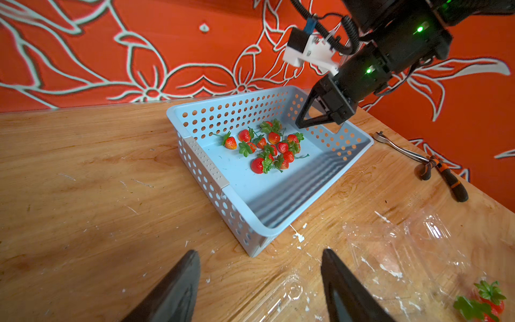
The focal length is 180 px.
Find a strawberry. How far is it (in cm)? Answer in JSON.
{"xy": [260, 165], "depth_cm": 31.3}
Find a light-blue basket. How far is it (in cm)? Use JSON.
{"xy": [260, 202], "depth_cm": 27.6}
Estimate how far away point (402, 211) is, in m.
0.34
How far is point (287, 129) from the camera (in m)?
0.43
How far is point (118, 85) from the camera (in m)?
0.36
